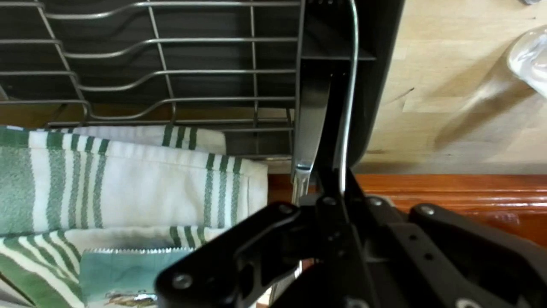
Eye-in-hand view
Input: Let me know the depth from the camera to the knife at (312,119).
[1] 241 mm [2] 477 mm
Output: [1] 241 mm
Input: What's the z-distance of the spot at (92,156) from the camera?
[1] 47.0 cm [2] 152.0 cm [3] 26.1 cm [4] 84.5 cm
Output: [3] 26.1 cm
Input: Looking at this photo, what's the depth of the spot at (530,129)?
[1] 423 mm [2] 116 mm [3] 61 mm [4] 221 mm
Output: [1] 423 mm
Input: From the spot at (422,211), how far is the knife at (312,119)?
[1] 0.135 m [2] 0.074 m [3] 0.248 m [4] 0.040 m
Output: [1] 0.135 m
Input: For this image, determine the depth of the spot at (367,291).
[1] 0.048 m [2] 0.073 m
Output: [2] 0.073 m
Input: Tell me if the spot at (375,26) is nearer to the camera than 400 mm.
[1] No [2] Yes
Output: [2] Yes
